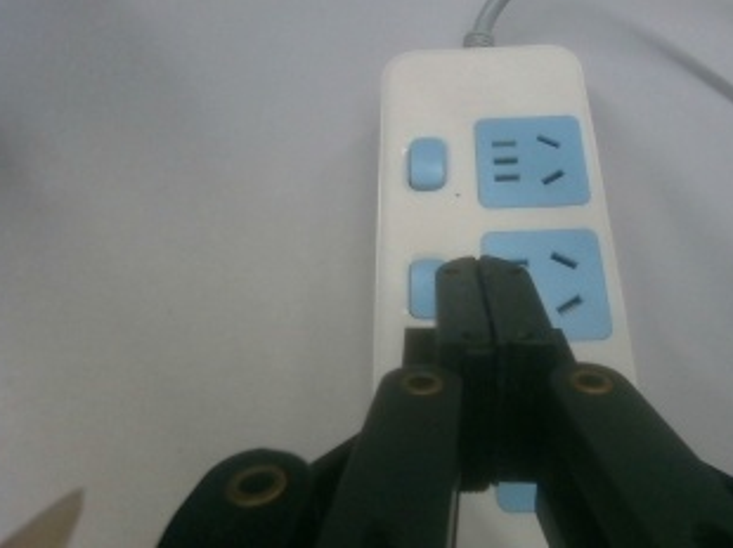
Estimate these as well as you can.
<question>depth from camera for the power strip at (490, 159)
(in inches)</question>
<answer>6.5 in</answer>
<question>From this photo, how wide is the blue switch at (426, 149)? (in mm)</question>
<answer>12 mm</answer>
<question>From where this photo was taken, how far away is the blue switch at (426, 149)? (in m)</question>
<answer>0.165 m</answer>
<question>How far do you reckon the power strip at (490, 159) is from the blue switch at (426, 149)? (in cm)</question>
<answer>2.1 cm</answer>
